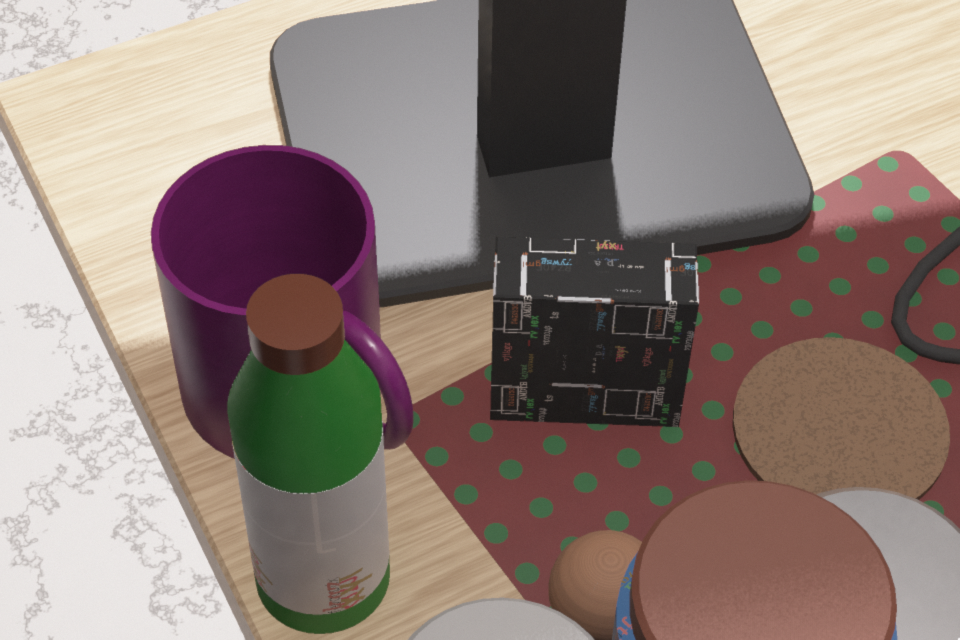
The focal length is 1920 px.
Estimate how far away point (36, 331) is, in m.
1.594
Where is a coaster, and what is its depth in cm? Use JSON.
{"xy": [840, 419], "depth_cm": 76.6}
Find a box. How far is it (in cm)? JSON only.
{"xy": [592, 330], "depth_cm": 71.8}
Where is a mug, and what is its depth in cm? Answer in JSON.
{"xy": [254, 242], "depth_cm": 76.6}
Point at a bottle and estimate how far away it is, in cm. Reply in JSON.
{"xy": [310, 460], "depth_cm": 62.0}
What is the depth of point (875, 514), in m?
0.702
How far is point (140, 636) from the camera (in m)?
1.423
